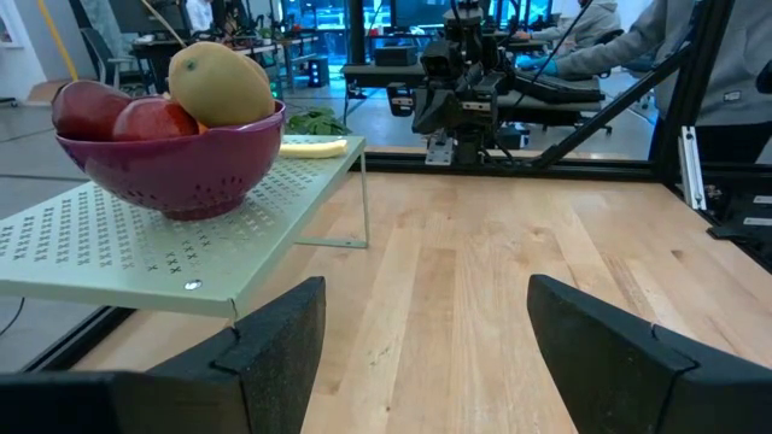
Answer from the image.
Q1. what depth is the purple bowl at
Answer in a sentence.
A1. It's roughly 0.240 m from the lens.

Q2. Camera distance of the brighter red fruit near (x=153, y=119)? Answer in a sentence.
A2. I'd estimate 0.228 m.

